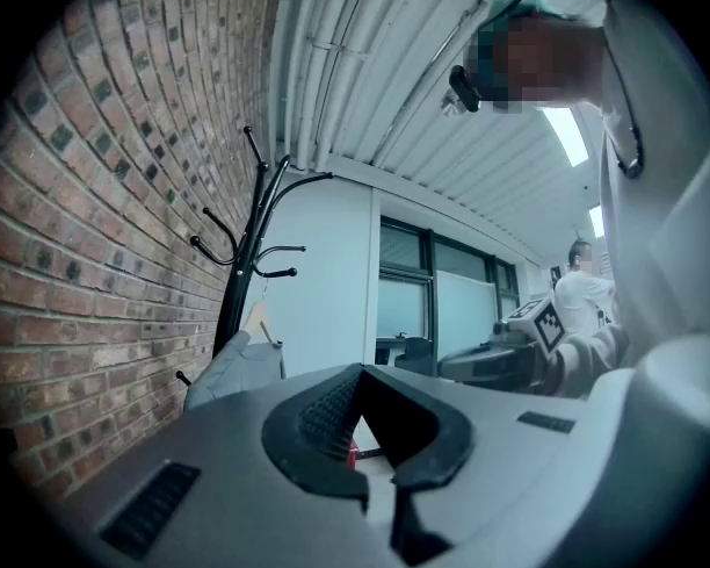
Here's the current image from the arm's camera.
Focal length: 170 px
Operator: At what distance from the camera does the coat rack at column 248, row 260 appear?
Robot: 40 cm
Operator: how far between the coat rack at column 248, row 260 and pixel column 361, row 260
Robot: 131 cm
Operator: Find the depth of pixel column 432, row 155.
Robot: 152 cm
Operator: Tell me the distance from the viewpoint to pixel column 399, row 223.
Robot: 233 cm
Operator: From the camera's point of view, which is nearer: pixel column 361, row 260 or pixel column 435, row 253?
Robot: pixel column 361, row 260
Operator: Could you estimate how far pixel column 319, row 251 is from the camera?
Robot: 154 cm
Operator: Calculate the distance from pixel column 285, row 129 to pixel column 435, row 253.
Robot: 230 cm
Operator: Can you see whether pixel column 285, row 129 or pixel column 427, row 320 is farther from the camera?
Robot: pixel column 427, row 320
